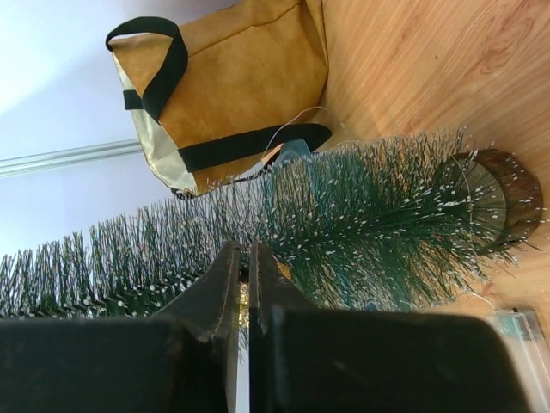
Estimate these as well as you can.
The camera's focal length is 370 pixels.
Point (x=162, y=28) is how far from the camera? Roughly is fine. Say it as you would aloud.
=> four hundred seventy-four millimetres
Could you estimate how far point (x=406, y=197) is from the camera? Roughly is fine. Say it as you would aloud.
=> two hundred twenty-one millimetres
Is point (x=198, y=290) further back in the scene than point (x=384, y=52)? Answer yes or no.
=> no
